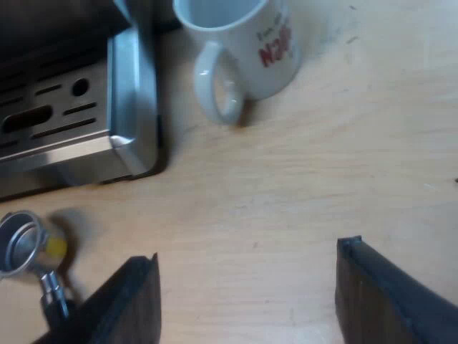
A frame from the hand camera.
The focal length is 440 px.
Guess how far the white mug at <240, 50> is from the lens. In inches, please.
About 13 in.
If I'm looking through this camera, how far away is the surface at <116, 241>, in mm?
It's roughly 388 mm from the lens.
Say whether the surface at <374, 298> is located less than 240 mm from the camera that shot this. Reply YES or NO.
YES
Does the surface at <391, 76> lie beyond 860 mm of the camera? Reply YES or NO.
NO
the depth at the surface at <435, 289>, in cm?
Somewhere near 30 cm.
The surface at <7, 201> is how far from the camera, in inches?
18 in from the camera.
